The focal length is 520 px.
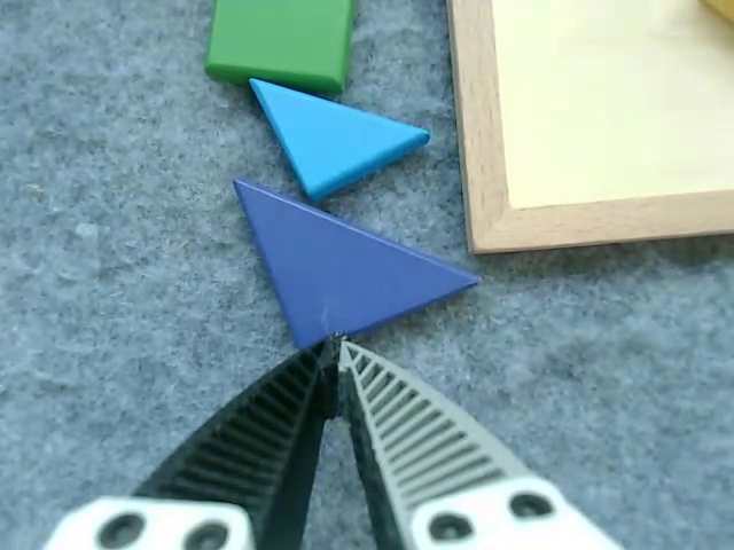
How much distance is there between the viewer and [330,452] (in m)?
0.131

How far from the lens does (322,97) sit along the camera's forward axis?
0.443ft

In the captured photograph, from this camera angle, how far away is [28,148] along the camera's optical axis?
0.140 m

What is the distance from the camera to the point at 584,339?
12.8 centimetres

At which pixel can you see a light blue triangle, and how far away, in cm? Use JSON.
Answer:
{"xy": [333, 144], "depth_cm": 12.7}

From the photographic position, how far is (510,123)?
0.130 m

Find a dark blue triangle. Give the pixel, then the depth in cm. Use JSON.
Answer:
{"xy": [337, 268], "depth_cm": 12.4}

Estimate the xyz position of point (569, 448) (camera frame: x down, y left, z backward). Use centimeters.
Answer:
(4.3, -4.9, -12.7)

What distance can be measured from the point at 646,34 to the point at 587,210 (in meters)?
0.049

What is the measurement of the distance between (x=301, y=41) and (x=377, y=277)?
61 millimetres

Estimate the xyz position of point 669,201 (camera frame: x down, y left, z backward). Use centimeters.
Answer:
(-1.7, -7.1, -12.2)

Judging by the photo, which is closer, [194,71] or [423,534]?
[423,534]

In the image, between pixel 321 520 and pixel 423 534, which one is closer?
pixel 423 534

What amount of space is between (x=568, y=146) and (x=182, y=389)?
11.5 cm

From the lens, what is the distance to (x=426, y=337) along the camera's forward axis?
131 millimetres

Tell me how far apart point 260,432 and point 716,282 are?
11.3cm

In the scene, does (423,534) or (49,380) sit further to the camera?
(49,380)

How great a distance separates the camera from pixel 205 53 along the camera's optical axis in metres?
0.138

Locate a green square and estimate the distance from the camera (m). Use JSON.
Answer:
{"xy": [282, 40], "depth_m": 0.129}

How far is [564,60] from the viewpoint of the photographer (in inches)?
5.14
